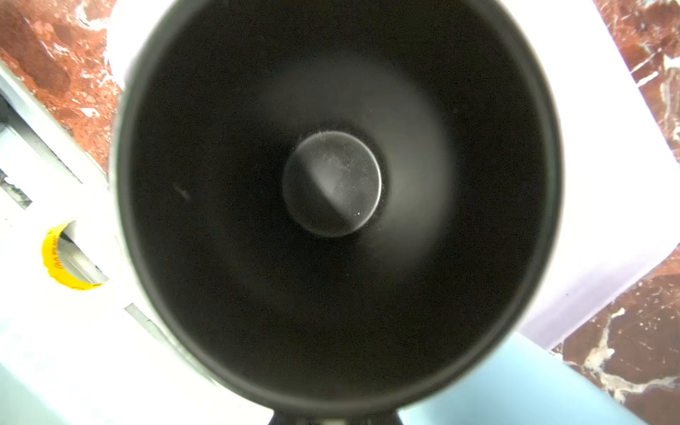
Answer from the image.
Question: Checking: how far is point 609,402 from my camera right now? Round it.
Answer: about 8 centimeters

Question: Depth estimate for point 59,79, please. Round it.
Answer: about 14 centimeters

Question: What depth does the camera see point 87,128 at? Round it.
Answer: about 14 centimeters

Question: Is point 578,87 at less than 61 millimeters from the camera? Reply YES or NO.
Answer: NO

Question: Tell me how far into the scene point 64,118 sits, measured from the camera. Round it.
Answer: about 14 centimeters

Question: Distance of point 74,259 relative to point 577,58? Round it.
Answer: about 33 centimeters

